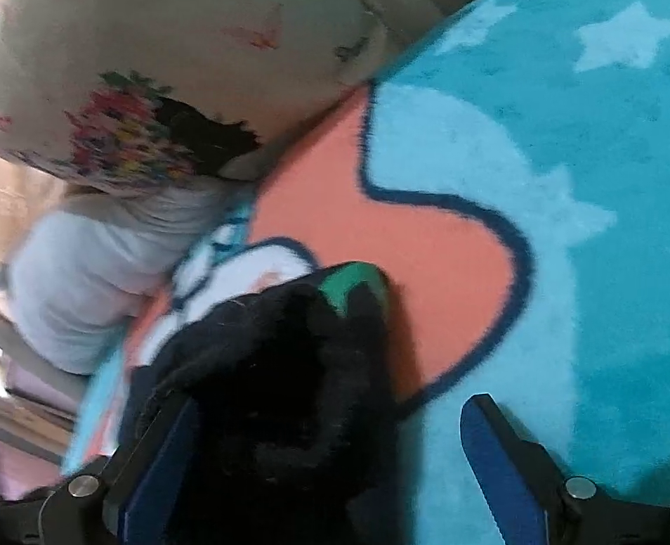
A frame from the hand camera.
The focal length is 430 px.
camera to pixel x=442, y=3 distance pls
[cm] roughly 28.6 cm
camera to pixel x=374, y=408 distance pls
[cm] roughly 13.9 cm
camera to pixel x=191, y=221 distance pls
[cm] roughly 41.1 cm
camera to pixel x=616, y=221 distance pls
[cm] roughly 11.8 cm
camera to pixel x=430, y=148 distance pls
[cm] roughly 21.3 cm
